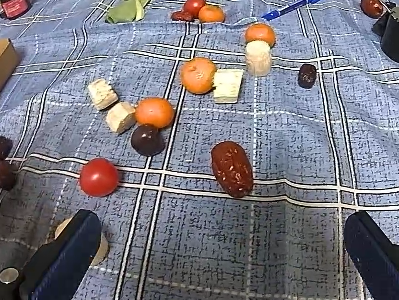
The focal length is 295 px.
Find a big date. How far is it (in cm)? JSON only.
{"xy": [232, 169], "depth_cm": 20.9}
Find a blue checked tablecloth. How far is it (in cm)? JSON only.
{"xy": [323, 228], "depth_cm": 19.5}
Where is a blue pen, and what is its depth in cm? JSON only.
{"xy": [294, 4], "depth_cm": 38.6}
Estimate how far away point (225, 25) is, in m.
0.349
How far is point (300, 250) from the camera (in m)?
0.186
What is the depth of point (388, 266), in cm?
6.9
